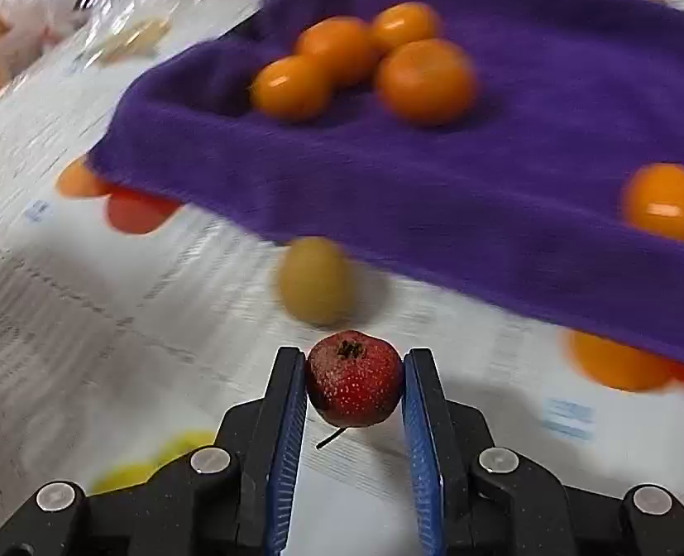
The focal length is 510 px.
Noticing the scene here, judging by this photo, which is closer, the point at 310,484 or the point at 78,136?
the point at 310,484

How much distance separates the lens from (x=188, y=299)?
181 mm

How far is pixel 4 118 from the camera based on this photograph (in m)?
0.302

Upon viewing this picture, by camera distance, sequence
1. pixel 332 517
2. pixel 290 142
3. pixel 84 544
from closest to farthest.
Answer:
pixel 84 544, pixel 332 517, pixel 290 142

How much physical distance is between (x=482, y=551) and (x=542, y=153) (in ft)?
0.570

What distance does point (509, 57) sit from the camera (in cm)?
25.2

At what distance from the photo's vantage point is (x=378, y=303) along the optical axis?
0.172 metres

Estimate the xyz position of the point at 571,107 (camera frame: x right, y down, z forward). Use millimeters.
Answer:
(110, -80, 217)

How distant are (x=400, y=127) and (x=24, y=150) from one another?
9.07 inches

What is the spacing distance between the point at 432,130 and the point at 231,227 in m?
0.097

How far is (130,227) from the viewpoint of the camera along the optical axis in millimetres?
208

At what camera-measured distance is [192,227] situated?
20.5 centimetres

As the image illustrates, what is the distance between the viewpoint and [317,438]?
144mm

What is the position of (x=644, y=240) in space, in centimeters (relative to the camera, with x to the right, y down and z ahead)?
(8.5, -0.9, 12.5)

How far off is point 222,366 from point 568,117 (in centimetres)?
18.5

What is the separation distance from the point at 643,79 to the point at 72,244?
0.996ft

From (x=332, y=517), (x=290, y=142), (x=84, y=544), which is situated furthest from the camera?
(x=290, y=142)

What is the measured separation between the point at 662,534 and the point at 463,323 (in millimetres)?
107

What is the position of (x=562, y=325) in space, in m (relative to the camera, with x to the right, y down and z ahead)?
(0.072, 0.016, 0.155)

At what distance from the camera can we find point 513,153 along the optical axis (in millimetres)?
201

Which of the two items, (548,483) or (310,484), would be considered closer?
(548,483)

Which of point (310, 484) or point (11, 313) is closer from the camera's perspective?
point (310, 484)

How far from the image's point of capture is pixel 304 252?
0.159 metres
